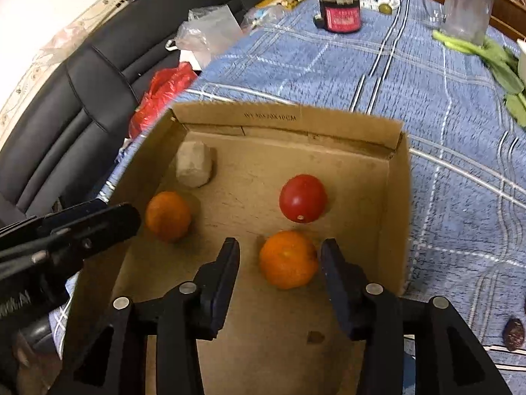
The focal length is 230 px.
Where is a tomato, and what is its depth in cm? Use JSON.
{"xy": [304, 198], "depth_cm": 13.5}
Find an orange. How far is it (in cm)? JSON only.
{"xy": [287, 256], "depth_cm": 12.0}
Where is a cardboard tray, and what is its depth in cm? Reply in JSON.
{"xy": [266, 363], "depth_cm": 11.2}
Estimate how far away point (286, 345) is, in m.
0.12
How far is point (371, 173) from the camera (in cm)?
16.3
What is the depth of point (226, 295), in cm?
8.3
